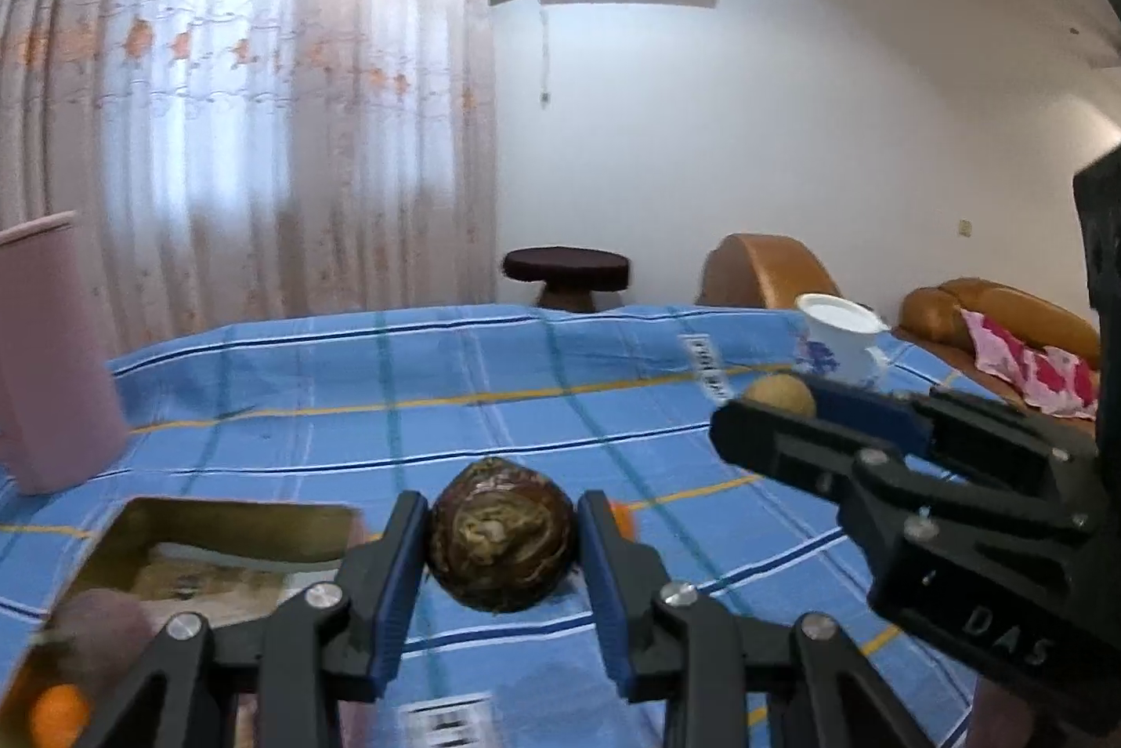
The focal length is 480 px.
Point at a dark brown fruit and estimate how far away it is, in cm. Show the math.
Pixel: (504, 524)
Edges: (439, 496), (562, 578)
Size in pixels = sqrt((562 - 439)^2 + (578 - 496)^2) = 148 px
Actual size ≈ 3.5 cm
Distance from the camera = focal length * actual size / size in pixels = 480 * 3.5 / 148 = 11.4 cm
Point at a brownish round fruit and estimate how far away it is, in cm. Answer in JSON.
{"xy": [787, 393], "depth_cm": 12.2}
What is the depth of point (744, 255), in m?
1.390
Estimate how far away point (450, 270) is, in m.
2.196
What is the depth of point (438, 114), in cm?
189.0
